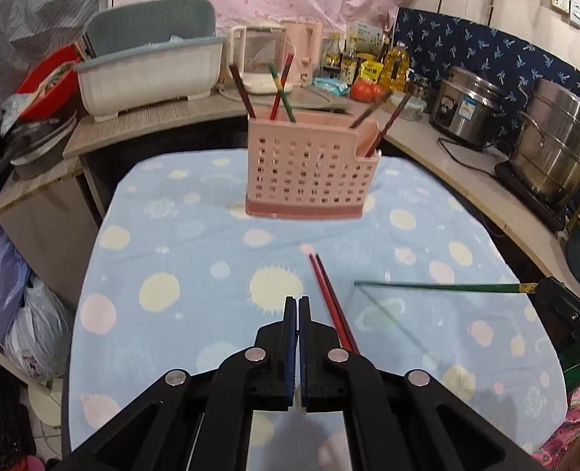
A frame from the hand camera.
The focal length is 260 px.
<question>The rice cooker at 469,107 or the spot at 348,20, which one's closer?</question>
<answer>rice cooker at 469,107</answer>
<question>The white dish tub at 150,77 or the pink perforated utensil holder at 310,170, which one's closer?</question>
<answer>pink perforated utensil holder</answer>
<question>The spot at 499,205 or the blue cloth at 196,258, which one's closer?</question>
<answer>blue cloth at 196,258</answer>
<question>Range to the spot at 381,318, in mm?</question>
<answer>273</answer>
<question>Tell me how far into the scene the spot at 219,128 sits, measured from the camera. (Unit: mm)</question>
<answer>599</answer>
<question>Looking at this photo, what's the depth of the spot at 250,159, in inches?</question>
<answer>12.6</answer>
